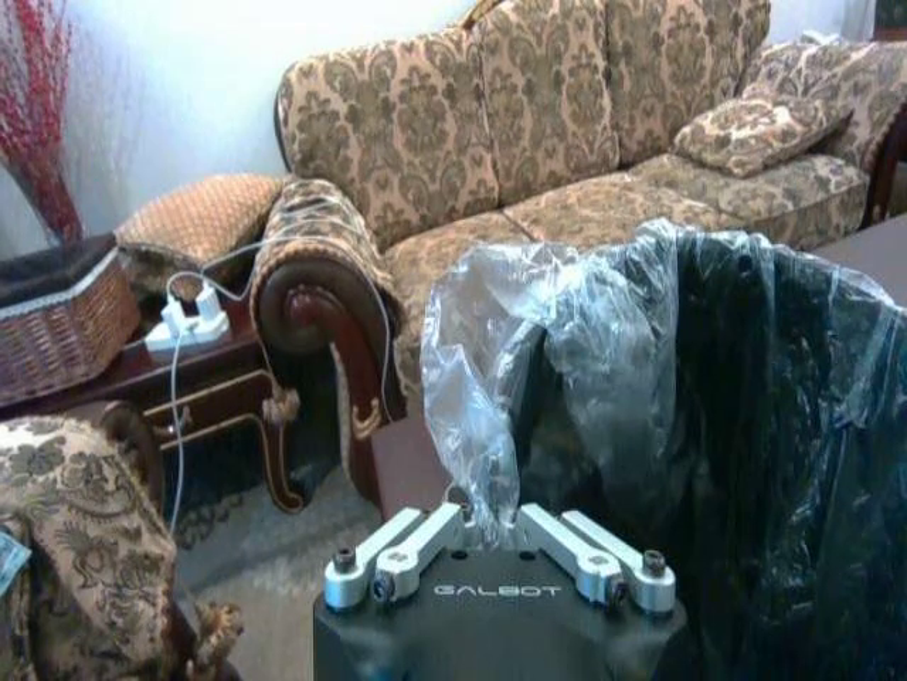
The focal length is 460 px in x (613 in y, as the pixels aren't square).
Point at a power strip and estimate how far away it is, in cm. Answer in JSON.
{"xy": [200, 329], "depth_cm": 124.6}
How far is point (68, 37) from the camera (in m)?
1.569
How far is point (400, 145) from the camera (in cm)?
168.7
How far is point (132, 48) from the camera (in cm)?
163.1
